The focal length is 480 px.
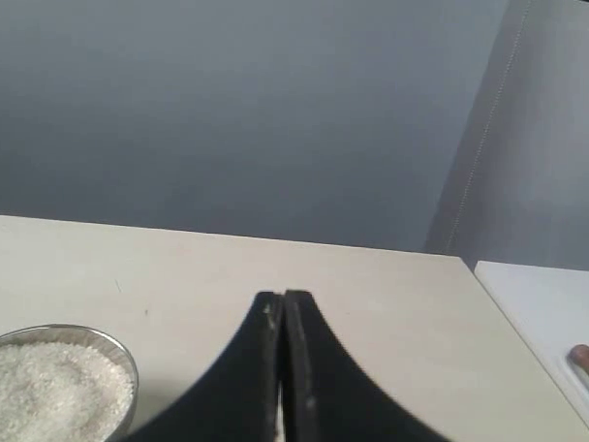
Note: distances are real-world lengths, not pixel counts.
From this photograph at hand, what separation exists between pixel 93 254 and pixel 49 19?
1.366ft

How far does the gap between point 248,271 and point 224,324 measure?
0.106 m

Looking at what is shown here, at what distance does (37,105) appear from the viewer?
81.6 cm

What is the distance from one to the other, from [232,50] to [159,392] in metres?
0.583

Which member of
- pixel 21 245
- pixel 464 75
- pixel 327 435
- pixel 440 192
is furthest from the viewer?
pixel 440 192

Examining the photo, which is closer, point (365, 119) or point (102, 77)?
point (102, 77)

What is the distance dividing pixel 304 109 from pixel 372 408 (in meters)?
0.845

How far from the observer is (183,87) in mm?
833

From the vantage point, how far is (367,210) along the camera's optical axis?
101.5 cm

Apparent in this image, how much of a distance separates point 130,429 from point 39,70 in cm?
64.2

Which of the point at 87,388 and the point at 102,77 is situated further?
the point at 102,77

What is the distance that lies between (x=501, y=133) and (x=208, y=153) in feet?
1.846

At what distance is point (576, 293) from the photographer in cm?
69.9

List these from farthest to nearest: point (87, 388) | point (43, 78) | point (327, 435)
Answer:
point (43, 78)
point (87, 388)
point (327, 435)

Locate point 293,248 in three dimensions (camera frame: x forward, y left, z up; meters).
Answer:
(0.695, 0.002, -0.040)

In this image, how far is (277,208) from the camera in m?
0.982

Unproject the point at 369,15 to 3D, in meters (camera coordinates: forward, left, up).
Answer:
(0.813, -0.130, 0.355)

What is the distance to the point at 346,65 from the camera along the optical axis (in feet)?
2.795

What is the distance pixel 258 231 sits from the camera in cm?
100.3

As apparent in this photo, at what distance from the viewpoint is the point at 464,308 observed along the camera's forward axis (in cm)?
63.2

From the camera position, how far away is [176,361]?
47.6 cm

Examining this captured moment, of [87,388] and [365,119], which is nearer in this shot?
[87,388]

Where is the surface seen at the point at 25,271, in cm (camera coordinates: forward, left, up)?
(55.7, 31.1, -5.9)
